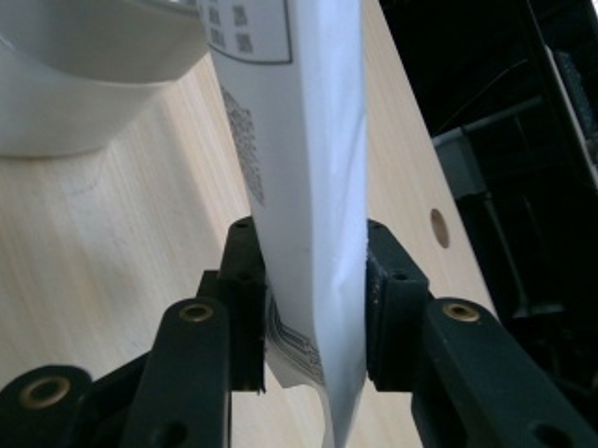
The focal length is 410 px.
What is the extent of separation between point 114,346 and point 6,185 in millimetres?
78

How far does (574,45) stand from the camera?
1.33m

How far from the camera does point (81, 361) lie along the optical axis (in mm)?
154

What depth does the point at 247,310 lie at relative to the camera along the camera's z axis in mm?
80

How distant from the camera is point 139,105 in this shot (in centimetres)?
15.1

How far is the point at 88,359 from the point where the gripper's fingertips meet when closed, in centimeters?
10.7

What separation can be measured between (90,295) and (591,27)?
5.332 ft

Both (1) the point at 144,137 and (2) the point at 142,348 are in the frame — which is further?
(1) the point at 144,137

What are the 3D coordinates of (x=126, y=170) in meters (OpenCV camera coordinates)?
(-0.084, -0.026, 0.192)

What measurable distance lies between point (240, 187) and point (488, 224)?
3.813 feet

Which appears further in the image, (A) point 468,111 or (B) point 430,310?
(A) point 468,111

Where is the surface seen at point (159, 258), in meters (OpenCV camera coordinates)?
(-0.068, 0.017, 0.194)

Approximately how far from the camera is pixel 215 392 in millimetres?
53

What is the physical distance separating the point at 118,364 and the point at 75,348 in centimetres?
1.9

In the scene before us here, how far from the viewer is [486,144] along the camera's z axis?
156.1cm

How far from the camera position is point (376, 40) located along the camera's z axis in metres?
0.51

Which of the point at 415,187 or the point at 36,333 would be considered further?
the point at 415,187

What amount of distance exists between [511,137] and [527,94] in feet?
0.55

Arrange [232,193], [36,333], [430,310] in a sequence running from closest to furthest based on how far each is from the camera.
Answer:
1. [430,310]
2. [36,333]
3. [232,193]

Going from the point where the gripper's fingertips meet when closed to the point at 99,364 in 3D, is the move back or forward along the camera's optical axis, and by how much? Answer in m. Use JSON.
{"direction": "forward", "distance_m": 0.046}

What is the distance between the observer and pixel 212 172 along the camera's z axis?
0.23 meters

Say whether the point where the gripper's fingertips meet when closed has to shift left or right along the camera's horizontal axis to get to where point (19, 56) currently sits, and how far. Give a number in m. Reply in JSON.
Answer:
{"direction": "left", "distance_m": 0.078}

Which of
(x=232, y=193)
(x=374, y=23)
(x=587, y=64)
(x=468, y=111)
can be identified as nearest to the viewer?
(x=232, y=193)

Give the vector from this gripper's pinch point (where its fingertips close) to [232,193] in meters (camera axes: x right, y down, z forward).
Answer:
(-0.041, -0.025, 0.129)

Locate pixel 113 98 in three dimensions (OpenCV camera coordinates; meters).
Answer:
(-0.064, -0.043, 0.134)

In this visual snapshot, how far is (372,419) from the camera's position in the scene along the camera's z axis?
0.931ft

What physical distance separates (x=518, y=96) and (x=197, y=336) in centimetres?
175.8
